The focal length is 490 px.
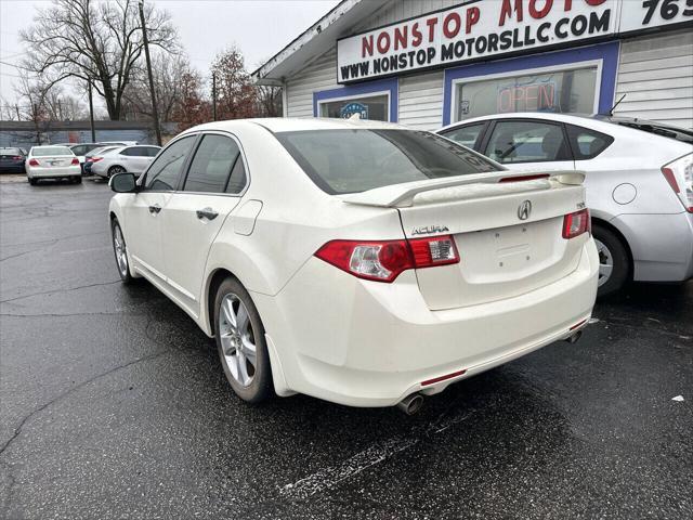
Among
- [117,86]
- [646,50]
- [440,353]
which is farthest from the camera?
[117,86]

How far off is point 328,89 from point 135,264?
27.1 ft

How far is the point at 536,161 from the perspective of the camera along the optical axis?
4.46 meters

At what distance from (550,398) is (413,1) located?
8781 millimetres

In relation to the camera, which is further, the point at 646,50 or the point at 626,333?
the point at 646,50

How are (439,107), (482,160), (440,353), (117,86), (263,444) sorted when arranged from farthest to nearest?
(117,86) > (439,107) > (482,160) > (263,444) > (440,353)

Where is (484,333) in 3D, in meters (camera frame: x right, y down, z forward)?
(0.59, 0.31, 2.10)

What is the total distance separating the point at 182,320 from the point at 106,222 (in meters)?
6.69

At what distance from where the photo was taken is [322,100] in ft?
38.4

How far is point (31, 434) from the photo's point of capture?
2.50 meters

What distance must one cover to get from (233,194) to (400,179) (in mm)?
936

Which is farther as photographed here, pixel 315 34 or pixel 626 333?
pixel 315 34

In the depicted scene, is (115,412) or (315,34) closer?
(115,412)

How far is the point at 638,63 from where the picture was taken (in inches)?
272

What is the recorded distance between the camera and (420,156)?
9.41 ft

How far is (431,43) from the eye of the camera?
892 cm

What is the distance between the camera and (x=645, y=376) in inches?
118

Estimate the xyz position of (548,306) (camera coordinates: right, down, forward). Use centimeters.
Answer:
(96, 22, 232)

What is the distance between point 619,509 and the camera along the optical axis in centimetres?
194

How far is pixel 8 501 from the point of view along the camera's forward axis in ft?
6.69

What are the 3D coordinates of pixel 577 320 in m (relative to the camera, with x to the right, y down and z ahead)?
(1.20, 0.31, 2.53)

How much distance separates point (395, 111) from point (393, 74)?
28.7 inches

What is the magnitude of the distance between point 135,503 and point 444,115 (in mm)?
8648
